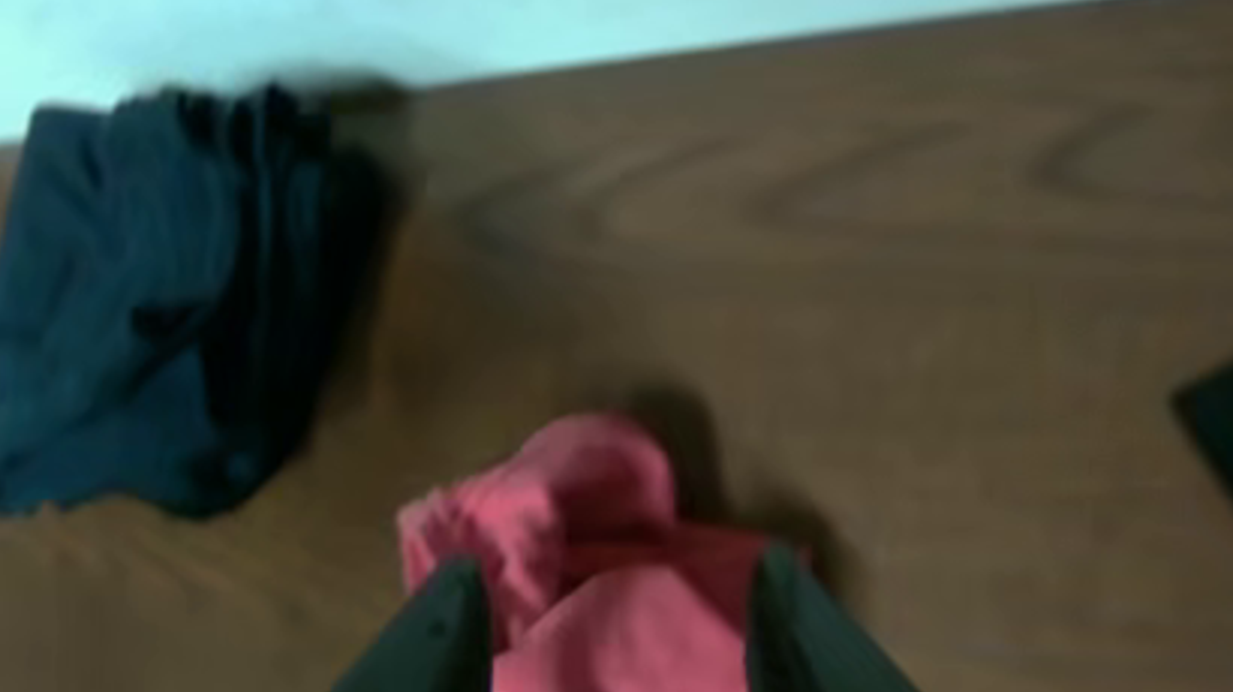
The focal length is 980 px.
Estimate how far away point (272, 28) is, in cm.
65.2
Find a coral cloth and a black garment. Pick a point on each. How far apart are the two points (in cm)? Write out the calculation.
Coral cloth: pixel (614, 582), depth ~ 37.8 cm
Black garment: pixel (193, 221), depth ~ 58.0 cm
Gap across the image ~ 29.1 cm
Depth gap = 58.0 - 37.8 = 20.2 cm
Total distance = sqrt(gap across the image**2 + depth gap**2) = sqrt(29.1**2 + 20.2**2) = 35.4 cm
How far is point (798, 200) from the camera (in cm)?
49.6
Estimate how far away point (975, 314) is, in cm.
42.7
